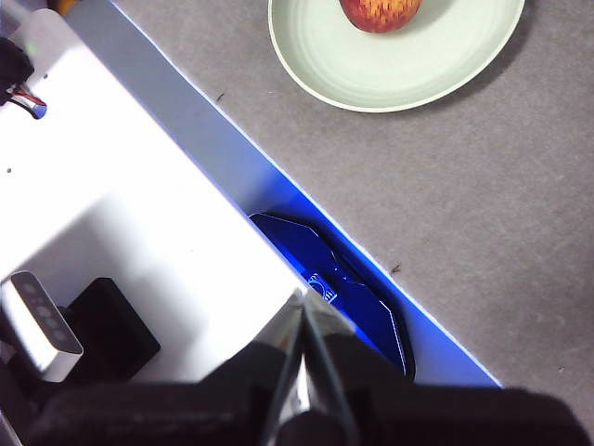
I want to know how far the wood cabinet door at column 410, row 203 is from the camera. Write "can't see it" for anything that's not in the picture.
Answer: can't see it
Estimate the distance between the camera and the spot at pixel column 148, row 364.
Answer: About 36.2 cm
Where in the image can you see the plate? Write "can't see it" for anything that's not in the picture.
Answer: column 389, row 65
